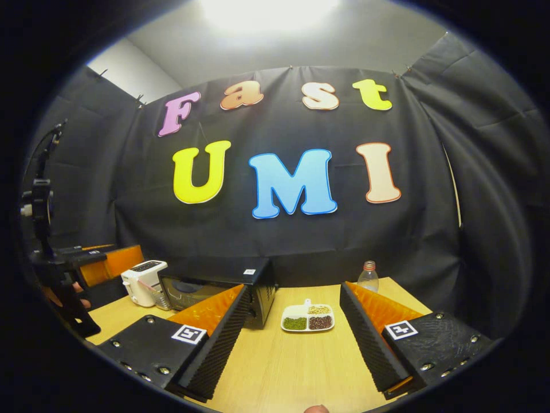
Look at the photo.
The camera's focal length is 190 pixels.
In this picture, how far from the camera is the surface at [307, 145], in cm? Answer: 74.1 cm, roughly.
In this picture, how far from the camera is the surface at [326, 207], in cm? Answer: 70.1 cm, roughly.
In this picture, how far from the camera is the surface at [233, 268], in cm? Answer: 53.6 cm, roughly.
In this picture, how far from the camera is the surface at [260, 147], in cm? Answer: 77.0 cm, roughly.
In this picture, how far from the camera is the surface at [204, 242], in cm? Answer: 77.9 cm, roughly.
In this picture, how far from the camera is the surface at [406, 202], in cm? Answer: 65.5 cm, roughly.
